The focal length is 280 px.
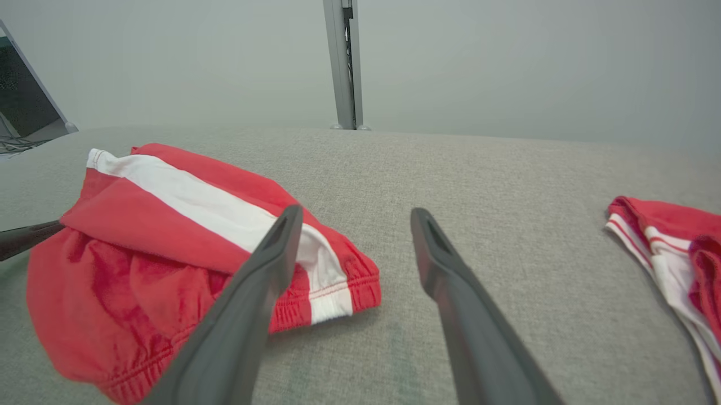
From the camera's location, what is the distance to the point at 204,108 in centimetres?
73.9

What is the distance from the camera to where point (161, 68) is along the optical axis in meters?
0.691

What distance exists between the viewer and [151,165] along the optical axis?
0.215 metres

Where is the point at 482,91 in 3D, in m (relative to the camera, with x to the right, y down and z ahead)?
(0.257, -0.221, 0.560)

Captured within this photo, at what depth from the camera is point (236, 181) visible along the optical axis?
19.8 cm

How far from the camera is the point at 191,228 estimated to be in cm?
15.3

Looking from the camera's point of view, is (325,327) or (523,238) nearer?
(325,327)

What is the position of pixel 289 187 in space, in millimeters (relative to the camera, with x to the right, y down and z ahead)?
(-64, -12, 264)

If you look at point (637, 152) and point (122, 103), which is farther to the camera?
point (122, 103)

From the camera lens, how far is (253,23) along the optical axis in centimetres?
58.6

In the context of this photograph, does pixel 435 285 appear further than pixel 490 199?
No

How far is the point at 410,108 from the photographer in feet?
2.042

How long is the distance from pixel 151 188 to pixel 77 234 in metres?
0.050

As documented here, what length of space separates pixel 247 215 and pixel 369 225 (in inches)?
3.58

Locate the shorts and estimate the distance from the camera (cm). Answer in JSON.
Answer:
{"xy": [169, 225], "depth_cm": 15.7}

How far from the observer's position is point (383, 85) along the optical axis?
0.609m

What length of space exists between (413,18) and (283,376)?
1.948 ft

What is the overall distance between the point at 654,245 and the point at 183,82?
0.894 meters
